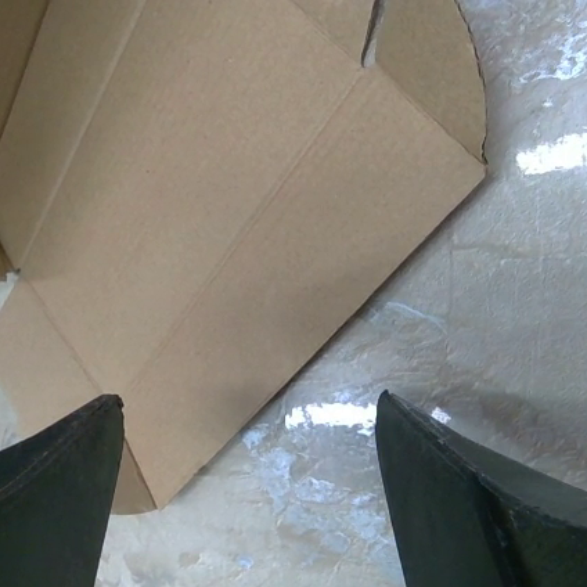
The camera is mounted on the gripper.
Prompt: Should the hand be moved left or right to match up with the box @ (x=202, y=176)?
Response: Easy: left.

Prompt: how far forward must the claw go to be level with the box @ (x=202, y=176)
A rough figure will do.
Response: 0.09 m or so.

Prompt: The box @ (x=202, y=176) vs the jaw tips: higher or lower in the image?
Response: The box @ (x=202, y=176) is higher in the image.

